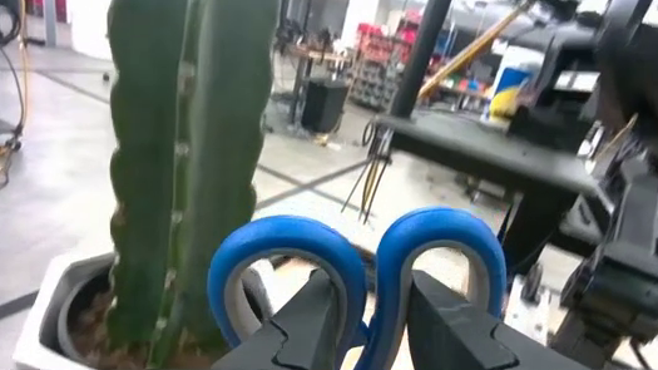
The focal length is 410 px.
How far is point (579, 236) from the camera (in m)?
0.787
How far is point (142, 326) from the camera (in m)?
0.214
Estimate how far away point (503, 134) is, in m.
1.054
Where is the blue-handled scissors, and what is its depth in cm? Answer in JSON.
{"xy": [290, 236], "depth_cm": 9.3}
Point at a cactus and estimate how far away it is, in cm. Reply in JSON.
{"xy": [189, 33], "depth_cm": 15.6}
